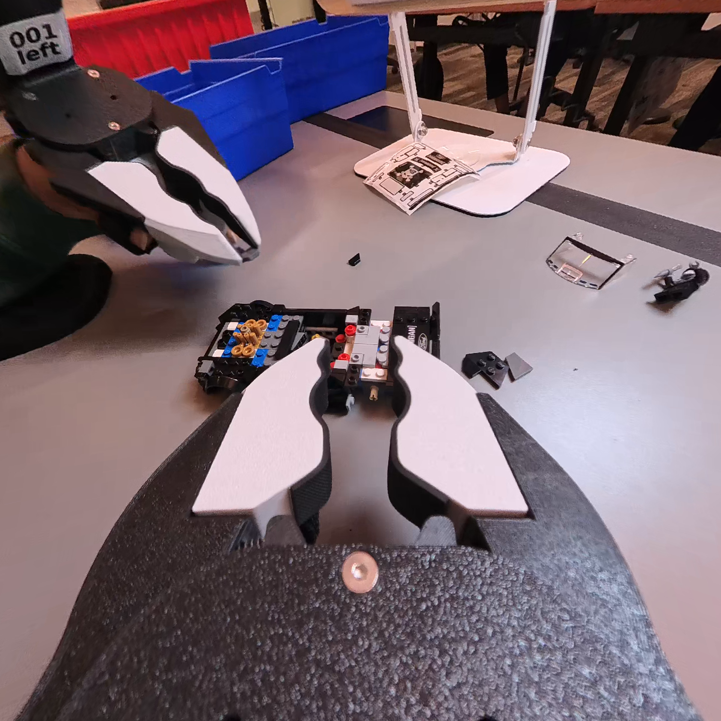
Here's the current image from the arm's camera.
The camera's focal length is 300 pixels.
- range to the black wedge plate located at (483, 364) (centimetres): 19.8
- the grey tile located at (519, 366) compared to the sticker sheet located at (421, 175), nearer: grey tile
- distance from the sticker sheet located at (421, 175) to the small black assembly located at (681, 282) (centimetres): 25.8
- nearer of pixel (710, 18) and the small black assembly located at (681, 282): small black assembly located at (681, 282)
